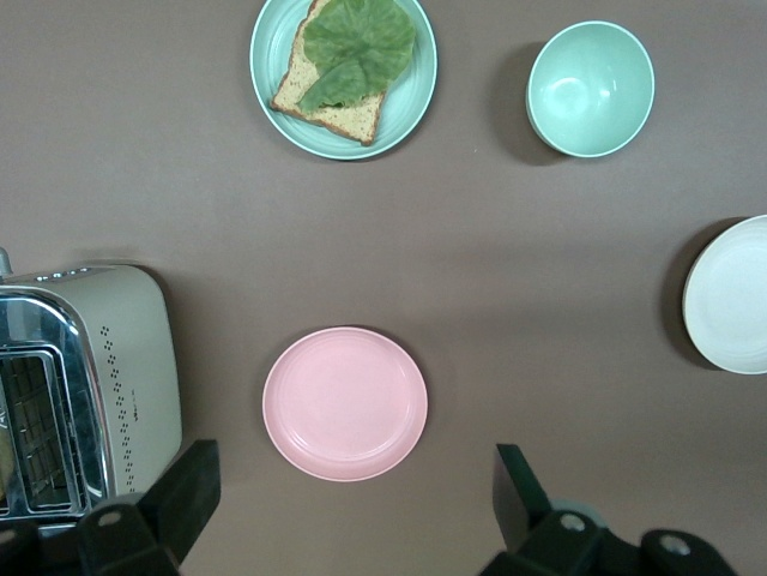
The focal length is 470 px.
Prompt: How far off is the pink plate located at x=344, y=393 from whoever took this picture?
[1] 135.5 cm
[2] 88.4 cm
[3] 57.7 cm
Response: [3] 57.7 cm

Prompt: Does the TCP fall short of the light blue plate located at x=409, y=99 after 20 cm along its heading?
[1] Yes
[2] No
Response: [1] Yes

Prompt: How far is the toaster beyond where the jaws currently end, along the gripper axis?
[1] 14.2 cm
[2] 21.6 cm
Response: [2] 21.6 cm

Prompt: What's the left-right separation from the fingertips to the light blue plate located at x=409, y=99?
[1] 3.4 cm to the left
[2] 3.4 cm to the right
Response: [2] 3.4 cm to the right

Prompt: What direction, left or right, puts the gripper in line with the pink plate located at x=344, y=393?
[1] right
[2] left
Response: [2] left

